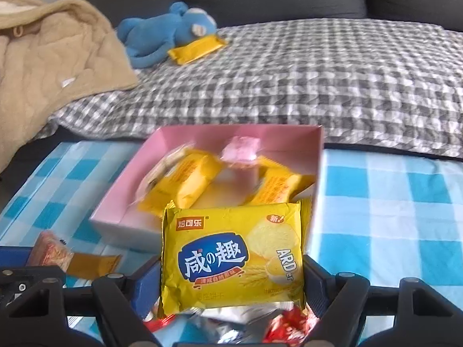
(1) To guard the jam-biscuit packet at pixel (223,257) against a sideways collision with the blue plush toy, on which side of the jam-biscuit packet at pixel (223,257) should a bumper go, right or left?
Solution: Left
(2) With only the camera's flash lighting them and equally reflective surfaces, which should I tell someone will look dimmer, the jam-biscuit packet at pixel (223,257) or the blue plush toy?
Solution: The blue plush toy
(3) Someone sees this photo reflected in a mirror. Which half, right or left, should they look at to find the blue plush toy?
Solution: Right
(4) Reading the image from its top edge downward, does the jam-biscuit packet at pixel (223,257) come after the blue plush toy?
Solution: Yes
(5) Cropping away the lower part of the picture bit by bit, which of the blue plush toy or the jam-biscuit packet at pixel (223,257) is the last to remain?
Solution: The blue plush toy
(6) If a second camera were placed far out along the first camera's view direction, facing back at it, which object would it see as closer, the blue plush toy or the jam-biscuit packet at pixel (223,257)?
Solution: The blue plush toy
